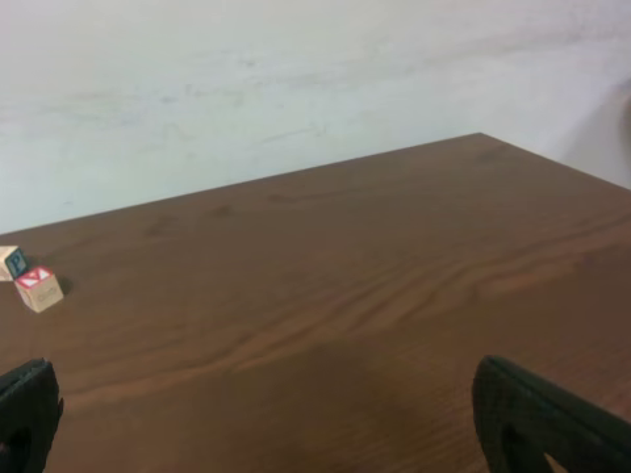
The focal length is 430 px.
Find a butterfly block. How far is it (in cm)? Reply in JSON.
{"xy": [40, 288], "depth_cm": 41.9}
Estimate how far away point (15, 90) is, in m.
0.53
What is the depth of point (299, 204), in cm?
55.7
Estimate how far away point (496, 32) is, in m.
0.63
